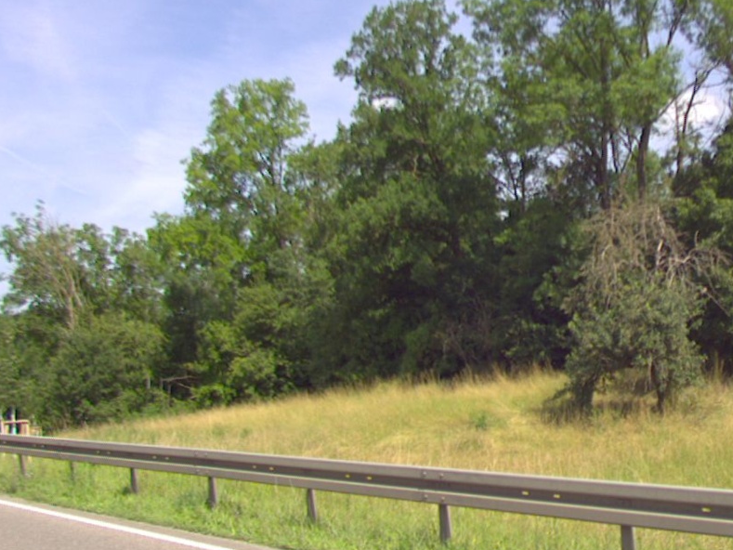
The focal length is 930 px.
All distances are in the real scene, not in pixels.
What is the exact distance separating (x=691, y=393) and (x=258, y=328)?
33.6m

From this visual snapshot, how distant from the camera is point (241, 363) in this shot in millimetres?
59806

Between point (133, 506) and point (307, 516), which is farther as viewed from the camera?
point (133, 506)

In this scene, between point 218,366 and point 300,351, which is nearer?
point 300,351

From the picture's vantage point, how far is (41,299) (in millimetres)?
76472

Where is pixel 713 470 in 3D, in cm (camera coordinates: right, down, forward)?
(690, 376, 1744)

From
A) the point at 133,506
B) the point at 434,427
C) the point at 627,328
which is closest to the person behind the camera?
the point at 133,506

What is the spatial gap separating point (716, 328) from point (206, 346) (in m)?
41.8

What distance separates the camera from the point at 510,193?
5935 centimetres

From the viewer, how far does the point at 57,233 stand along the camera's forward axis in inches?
3050

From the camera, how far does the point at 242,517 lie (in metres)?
10.5

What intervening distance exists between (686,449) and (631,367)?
7.98m

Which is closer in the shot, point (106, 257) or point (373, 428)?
point (373, 428)

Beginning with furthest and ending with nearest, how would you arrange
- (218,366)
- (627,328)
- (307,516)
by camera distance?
1. (218,366)
2. (627,328)
3. (307,516)

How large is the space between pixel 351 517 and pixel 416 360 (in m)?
37.4

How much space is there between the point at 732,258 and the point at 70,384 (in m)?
50.4

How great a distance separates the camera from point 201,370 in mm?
67787

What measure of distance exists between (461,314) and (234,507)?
3741cm

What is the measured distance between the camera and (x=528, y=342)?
41916 millimetres

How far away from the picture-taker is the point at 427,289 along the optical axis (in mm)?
49178

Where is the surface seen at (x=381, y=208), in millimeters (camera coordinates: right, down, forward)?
(901, -3227, 48438)

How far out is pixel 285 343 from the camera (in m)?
65.0

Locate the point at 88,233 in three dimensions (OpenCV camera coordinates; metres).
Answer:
(-22.10, -3.04, 82.59)
